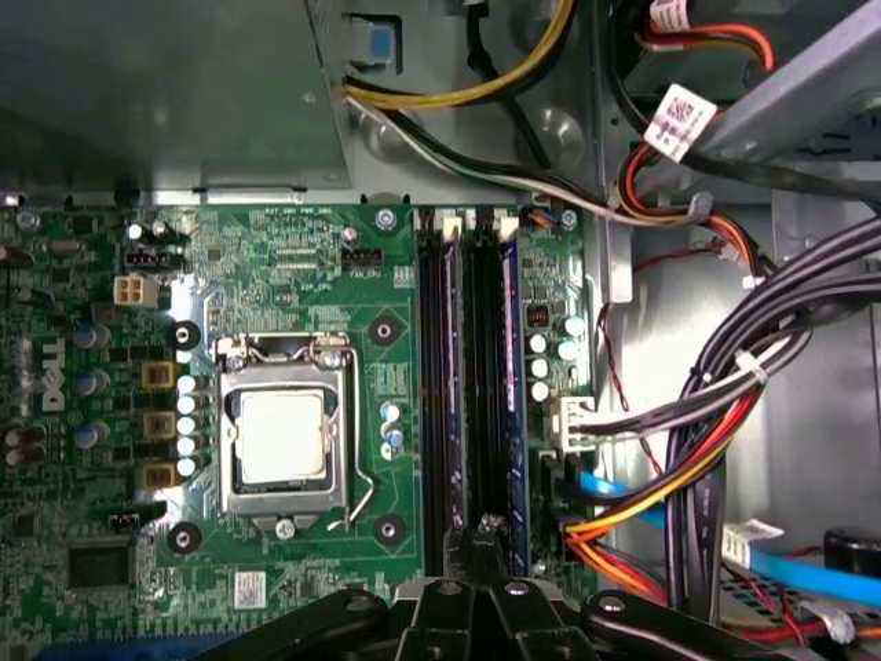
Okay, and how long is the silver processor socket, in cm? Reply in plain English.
Probably 7.1 cm.
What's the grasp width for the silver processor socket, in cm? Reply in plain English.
5.0 cm
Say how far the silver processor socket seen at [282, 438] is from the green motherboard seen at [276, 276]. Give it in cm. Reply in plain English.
Around 6.1 cm, point to point.
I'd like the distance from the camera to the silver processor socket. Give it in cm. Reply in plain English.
Looks like 19.8 cm.
